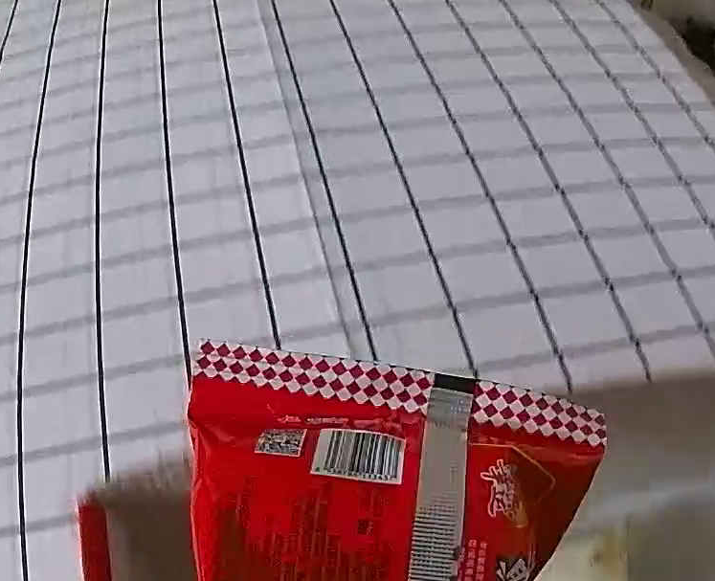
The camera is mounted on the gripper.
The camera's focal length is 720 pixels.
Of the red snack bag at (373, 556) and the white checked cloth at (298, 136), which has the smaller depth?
red snack bag

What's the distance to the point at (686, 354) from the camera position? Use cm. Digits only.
37.2

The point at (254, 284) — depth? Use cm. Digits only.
39.6

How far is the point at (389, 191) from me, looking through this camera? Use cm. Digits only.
43.9

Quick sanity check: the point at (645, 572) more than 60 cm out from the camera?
No

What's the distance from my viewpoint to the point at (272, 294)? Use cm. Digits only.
39.2

